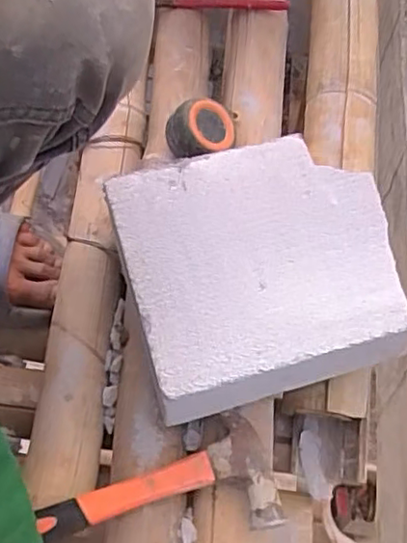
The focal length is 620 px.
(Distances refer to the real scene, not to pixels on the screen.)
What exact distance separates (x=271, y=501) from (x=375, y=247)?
0.686 feet

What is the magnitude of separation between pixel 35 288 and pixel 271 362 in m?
0.29

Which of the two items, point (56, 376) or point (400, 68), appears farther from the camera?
point (400, 68)

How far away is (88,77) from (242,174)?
0.875 feet

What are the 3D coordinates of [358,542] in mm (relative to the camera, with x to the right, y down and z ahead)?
(450, 779, 1952)

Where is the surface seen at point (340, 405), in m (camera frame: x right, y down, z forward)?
(0.116, 0.111, 0.551)

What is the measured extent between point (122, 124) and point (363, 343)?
0.34 meters

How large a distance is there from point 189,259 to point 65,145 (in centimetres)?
18.1

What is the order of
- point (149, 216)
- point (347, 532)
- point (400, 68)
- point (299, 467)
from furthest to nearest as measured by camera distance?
point (347, 532) > point (400, 68) > point (299, 467) > point (149, 216)

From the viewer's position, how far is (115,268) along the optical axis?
599 mm

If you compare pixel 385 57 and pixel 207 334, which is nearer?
pixel 207 334

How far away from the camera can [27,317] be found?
63.5 centimetres

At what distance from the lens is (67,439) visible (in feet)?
1.75

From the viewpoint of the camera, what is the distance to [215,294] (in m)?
0.49

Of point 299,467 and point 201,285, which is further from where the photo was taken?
point 299,467

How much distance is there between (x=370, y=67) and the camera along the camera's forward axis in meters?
0.65

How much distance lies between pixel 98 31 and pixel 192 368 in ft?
0.85

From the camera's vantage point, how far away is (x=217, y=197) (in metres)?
0.53

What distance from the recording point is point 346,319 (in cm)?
47.9

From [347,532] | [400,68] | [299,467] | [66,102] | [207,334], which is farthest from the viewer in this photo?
[347,532]

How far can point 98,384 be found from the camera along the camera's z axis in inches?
21.91

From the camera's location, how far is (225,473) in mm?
503

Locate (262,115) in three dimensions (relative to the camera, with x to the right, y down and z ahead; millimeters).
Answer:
(63, -166, 647)
